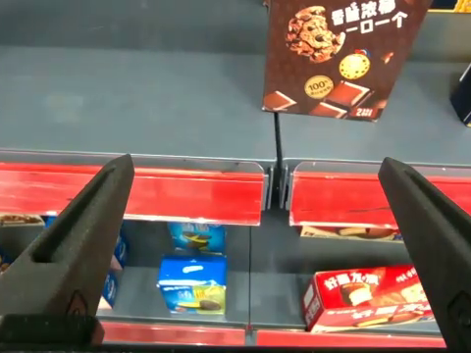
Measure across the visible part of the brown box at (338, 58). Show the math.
Actual size ~ 8.7 cm
Edges: (266, 56), (405, 60)
Size in pixels = sqrt((405 - 266)**2 + (60 - 56)**2) = 139 px
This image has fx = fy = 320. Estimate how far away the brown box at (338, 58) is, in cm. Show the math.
Depth = focal length * actual size / size in pixels = 320 * 8.7 / 139 = 20.0 cm
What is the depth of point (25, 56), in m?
0.307
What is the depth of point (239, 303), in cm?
55.5
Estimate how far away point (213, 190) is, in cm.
22.2
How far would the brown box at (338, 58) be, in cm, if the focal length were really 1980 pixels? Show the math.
Depth = focal length * actual size / size in pixels = 1980 * 8.7 / 139 = 123.9 cm
